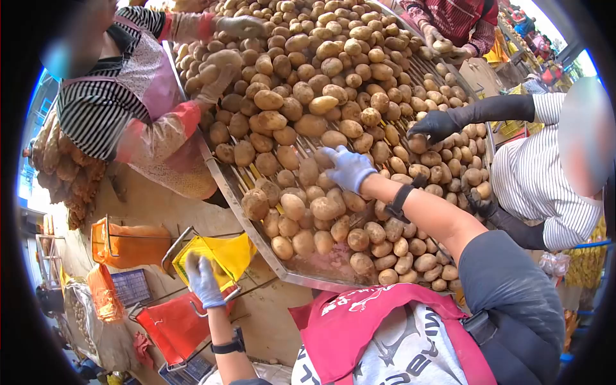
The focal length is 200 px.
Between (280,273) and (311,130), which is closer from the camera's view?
(280,273)

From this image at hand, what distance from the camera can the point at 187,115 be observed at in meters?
0.386

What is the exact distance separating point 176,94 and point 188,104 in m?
0.122

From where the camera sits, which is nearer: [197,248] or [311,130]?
[311,130]

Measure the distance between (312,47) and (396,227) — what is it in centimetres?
60.3

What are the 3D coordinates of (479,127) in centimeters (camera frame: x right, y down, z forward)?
(65.9, -26.8, 57.9)

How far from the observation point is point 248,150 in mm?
482

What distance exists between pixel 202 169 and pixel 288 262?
512mm

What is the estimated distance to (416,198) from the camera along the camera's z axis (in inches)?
12.87

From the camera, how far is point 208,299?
309mm

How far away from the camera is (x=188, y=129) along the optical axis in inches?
16.23

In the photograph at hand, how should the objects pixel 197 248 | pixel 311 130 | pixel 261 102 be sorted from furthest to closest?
pixel 197 248 → pixel 311 130 → pixel 261 102

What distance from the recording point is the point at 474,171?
1.471 ft

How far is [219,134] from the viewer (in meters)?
0.471

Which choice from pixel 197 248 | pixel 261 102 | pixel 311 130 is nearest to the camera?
pixel 261 102

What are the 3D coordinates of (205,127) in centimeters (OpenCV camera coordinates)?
(-33.1, -18.7, 48.1)

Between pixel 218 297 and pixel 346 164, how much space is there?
0.387 meters

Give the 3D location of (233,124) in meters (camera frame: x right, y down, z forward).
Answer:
(-0.240, -0.191, 0.491)

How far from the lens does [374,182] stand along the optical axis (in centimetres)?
38.3

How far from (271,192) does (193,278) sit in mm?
280

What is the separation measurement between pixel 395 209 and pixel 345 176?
13.0cm

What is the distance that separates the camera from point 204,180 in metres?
0.740
